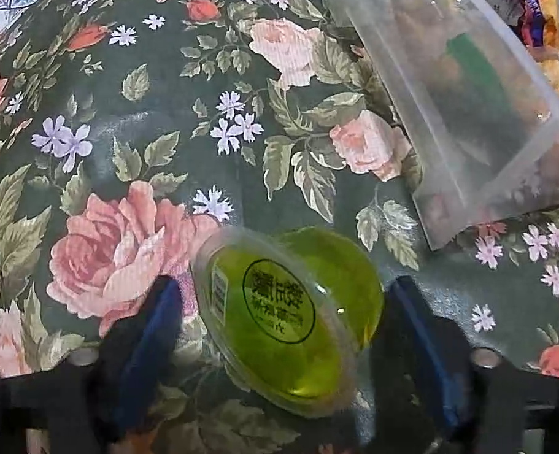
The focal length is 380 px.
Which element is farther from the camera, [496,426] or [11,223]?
[11,223]

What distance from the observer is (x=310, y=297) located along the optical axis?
3.32 inches

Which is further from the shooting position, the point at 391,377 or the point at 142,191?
the point at 142,191

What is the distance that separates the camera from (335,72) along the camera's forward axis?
0.562 ft

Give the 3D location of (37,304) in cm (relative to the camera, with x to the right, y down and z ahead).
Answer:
(-7.9, 2.7, 10.3)

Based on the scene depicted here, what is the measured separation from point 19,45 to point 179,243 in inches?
6.98

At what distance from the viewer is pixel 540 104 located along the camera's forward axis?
0.07m

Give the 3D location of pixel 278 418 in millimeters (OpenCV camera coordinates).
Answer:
(-1, 61, 108)

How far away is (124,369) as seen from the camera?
0.07 meters

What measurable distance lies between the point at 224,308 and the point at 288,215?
0.165 ft

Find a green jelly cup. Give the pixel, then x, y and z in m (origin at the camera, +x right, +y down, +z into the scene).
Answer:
(292,316), at (0.003, 0.022, 0.090)

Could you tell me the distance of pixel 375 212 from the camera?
5.61 inches

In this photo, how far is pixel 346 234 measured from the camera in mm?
139

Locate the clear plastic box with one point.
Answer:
(470,47)

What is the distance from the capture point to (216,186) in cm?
14.0

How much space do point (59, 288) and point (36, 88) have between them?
110 mm

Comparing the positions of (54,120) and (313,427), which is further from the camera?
(54,120)

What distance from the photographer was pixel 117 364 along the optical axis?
74 millimetres

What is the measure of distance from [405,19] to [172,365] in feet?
0.49
